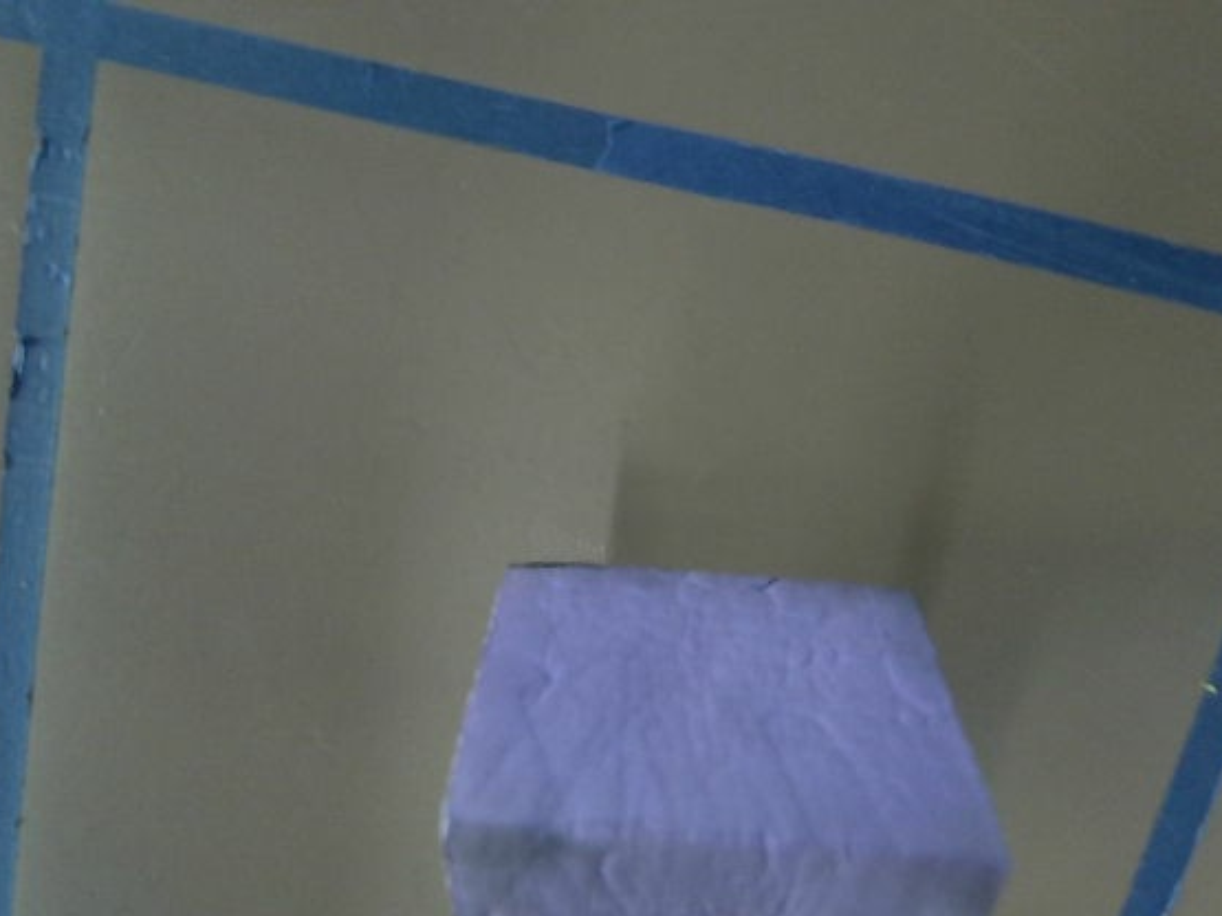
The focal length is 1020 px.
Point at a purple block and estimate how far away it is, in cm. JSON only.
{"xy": [725, 846], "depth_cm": 12.2}
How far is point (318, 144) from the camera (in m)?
0.184
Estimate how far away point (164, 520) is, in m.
0.201
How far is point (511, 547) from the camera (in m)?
0.199
